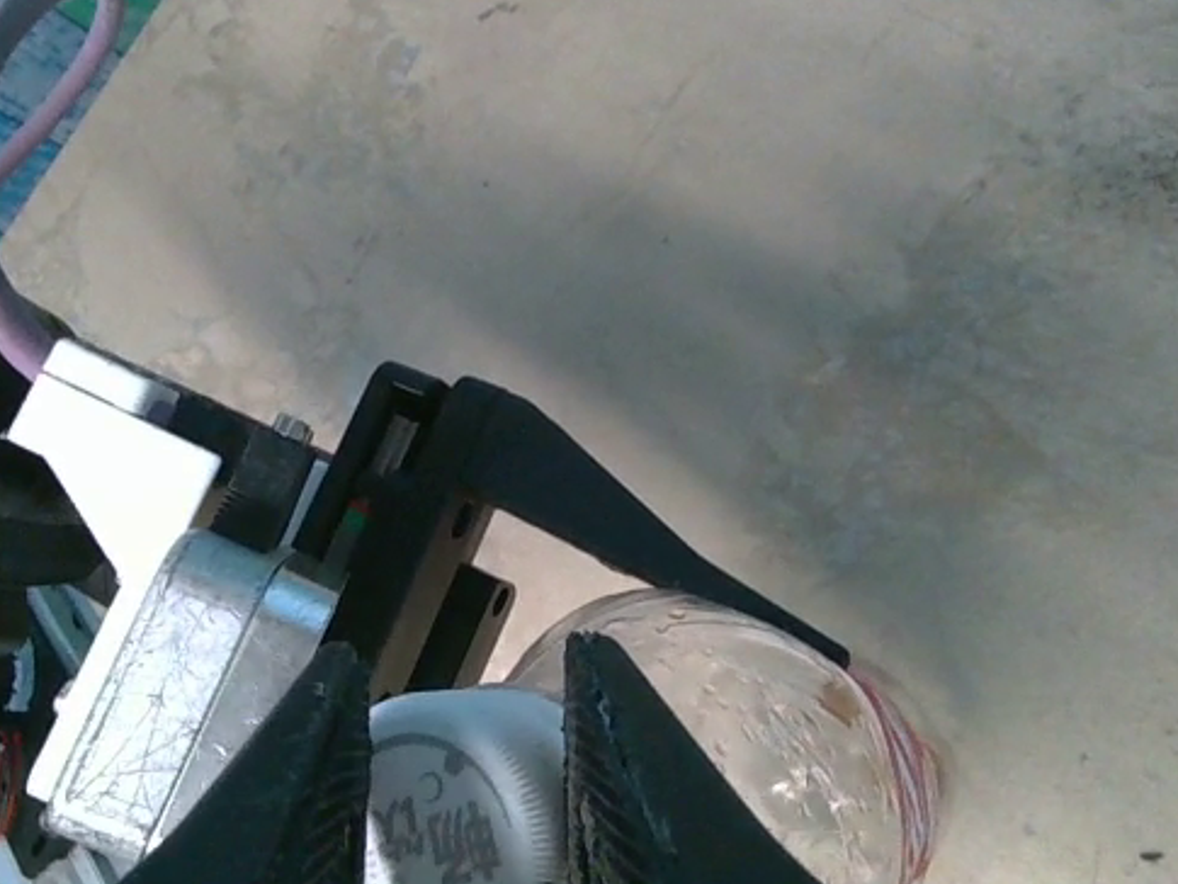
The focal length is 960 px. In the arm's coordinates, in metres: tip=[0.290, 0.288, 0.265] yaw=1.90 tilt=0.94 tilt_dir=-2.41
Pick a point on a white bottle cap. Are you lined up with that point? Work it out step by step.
White bottle cap: pixel (450, 831)
Going straight down, the gripper lands at: (505, 692)
Offset right in the image ≈ -0.004 m
Offset up in the image ≈ -0.014 m
Image right, in the arm's axes = (cos(yaw), sin(yaw)) = (cos(1.90), sin(1.90)) = (-0.323, 0.946)
Image up, in the arm's axes = (-sin(yaw), cos(yaw)) = (-0.946, -0.323)
Move = offset right × image right + offset up × image up = -0.004 × (-0.323, 0.946) + (-0.014) × (-0.946, -0.323) = (0.015, 0.001) m
Target = tip + move = (0.290, 0.288) + (0.015, 0.001) = (0.305, 0.289) m
Distance to move = √(0.015² + 0.001²) = 0.015 m
Lined up (within 0.02 m)? 0.015 < 0.02, so yes
